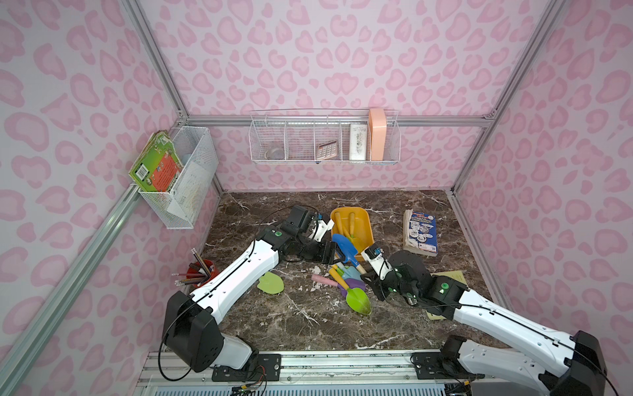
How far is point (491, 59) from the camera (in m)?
0.83
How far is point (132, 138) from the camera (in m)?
0.73
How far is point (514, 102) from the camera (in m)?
0.89
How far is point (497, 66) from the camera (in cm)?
84.6
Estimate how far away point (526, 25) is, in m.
0.76
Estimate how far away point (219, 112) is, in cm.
96.8
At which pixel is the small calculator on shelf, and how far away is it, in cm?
(329, 149), 95.5 cm
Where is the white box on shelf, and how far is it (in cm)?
(358, 132), 93.7 cm
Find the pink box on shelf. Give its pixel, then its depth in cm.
(377, 124), 82.8 cm
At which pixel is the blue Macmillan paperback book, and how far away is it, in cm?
(419, 230), 104.2 cm
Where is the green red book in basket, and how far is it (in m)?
(158, 166), 0.734 m
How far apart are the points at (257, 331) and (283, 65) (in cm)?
90.3
